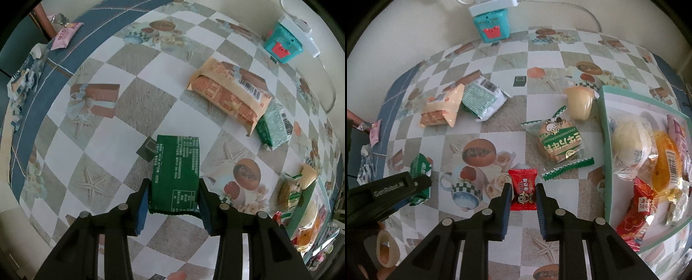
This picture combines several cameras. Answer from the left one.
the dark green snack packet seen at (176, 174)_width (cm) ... 4.0
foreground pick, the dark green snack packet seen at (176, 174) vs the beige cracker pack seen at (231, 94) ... dark green snack packet
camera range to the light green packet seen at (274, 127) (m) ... 0.138
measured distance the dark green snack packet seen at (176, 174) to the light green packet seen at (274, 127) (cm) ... 14.7
